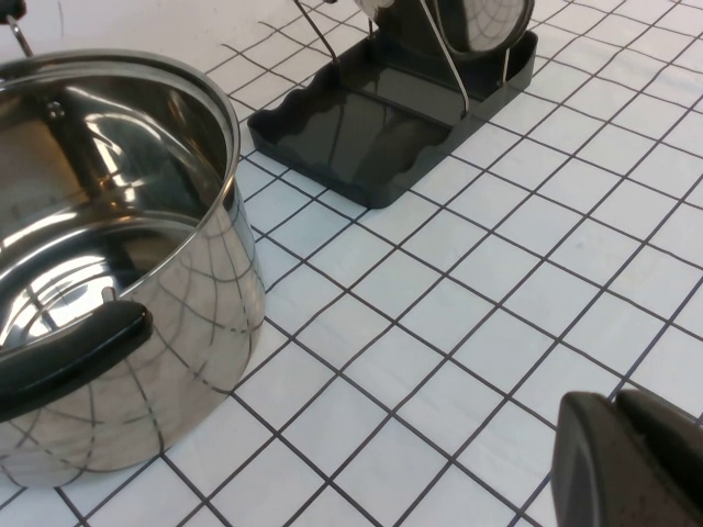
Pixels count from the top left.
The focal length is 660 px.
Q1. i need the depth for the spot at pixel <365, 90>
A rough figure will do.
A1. Approximately 23 inches.

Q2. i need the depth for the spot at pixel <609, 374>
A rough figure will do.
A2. Approximately 14 inches.

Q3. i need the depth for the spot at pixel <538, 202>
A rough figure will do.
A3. Approximately 18 inches.

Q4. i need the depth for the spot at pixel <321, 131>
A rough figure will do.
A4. Approximately 21 inches.

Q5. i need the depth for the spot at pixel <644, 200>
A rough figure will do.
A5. Approximately 18 inches.

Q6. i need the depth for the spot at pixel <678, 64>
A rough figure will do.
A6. Approximately 22 inches.

